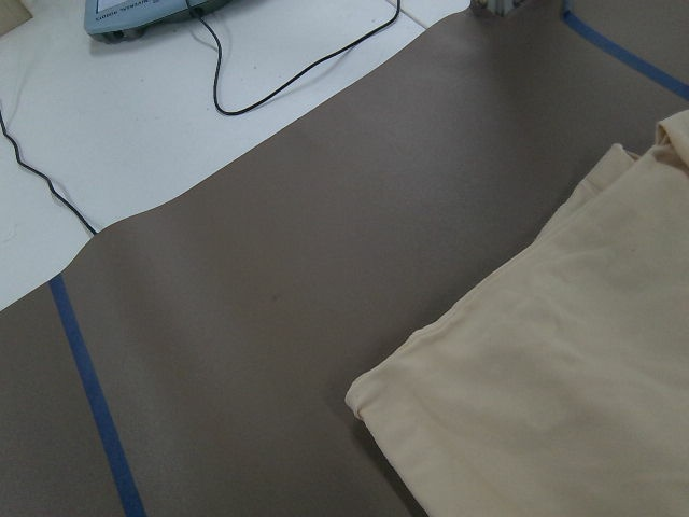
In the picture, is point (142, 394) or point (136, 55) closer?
point (142, 394)

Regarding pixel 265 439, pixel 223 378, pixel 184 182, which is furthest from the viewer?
pixel 184 182

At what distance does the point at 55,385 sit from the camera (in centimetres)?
30.8

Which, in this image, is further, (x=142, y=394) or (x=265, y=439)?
(x=142, y=394)

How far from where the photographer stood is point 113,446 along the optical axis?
28.0 centimetres

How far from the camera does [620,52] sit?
1.122ft

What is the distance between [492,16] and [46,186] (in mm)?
491

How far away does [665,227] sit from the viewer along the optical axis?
0.274m

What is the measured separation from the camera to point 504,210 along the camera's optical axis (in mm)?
302

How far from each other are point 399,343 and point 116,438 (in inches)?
6.64

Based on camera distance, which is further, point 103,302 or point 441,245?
point 103,302

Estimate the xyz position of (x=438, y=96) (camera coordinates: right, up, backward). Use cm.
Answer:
(6.7, 11.8, -35.7)

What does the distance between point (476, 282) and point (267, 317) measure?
12.4 centimetres

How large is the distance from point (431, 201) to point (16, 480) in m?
0.293

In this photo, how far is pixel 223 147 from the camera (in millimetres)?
530

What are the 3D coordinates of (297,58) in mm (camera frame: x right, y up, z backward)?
(-54, 233, -575)

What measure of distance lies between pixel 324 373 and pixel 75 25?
0.696 metres

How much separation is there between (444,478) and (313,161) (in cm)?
22.0

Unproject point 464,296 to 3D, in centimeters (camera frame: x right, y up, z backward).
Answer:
(6.7, -2.0, -28.1)

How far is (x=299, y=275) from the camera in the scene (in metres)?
0.310

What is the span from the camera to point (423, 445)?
247 millimetres

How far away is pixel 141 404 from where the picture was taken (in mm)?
290

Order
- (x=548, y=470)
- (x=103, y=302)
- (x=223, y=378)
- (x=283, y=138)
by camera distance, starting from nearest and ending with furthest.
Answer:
(x=548, y=470)
(x=223, y=378)
(x=103, y=302)
(x=283, y=138)
